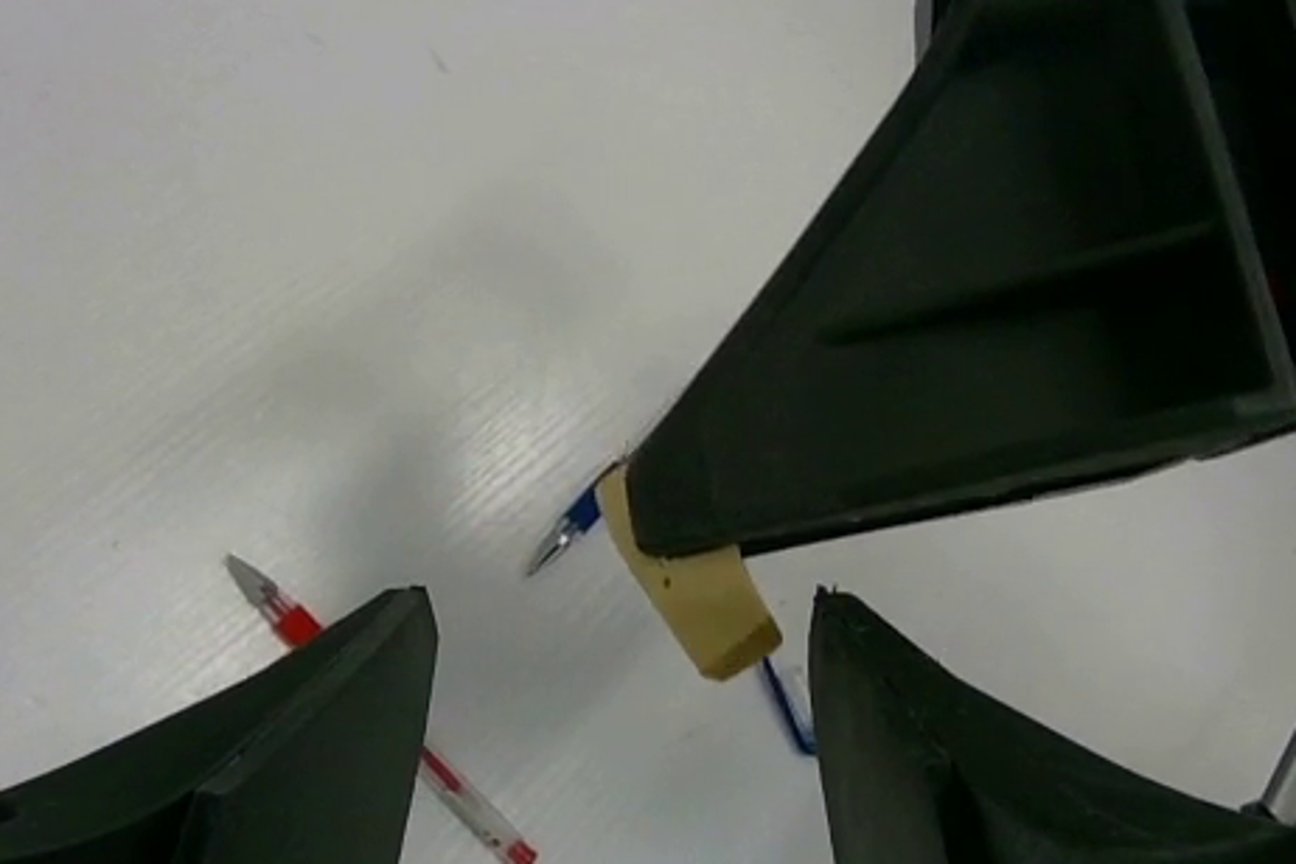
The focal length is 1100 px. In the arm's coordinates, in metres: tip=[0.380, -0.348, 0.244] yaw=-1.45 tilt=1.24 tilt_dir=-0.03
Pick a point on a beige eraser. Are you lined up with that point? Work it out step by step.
Beige eraser: pixel (711, 601)
Spot straight below the gripper: (350, 762)
Gap right in the picture ≈ 0.012 m
Gap up in the picture ≈ 0.001 m
Picture right, in the arm's axes = (cos(yaw), sin(yaw)) = (cos(-1.45), sin(-1.45)) = (0.121, -0.993)
Picture up, in the arm's axes = (-sin(yaw), cos(yaw)) = (0.993, 0.121)
Move = gap right * picture right + gap up * picture up = 0.012 * (0.121, -0.993) + 0.001 * (0.993, 0.121) = (0.002, -0.012) m
Target = tip + move = (0.380, -0.348) + (0.002, -0.012) = (0.382, -0.360) m
Distance to move = sqrt(0.002^2 + (-0.012)^2) = 0.012 m
Lined up (within 0.02 m)? 0.012 < 0.02, so yes
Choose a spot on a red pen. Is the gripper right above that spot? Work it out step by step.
Red pen: pixel (511, 848)
Spot straight below the gripper: (350, 762)
Gap right in the picture ≈ 0.054 m
Gap up in the picture ≈ -0.026 m
Picture right, in the arm's axes = (cos(yaw), sin(yaw)) = (cos(-1.45), sin(-1.45)) = (0.121, -0.993)
Picture up, in the arm's axes = (-sin(yaw), cos(yaw)) = (0.993, 0.121)
Move = gap right * picture right + gap up * picture up = 0.054 * (0.121, -0.993) + (-0.026) * (0.993, 0.121) = (-0.019, -0.057) m
Target = tip + move = (0.380, -0.348) + (-0.019, -0.057) = (0.361, -0.405) m
Distance to move = sqrt((-0.019)^2 + (-0.057)^2) = 0.060 m
Lined up (within 0.02 m)? 0.060 >= 0.02, so no
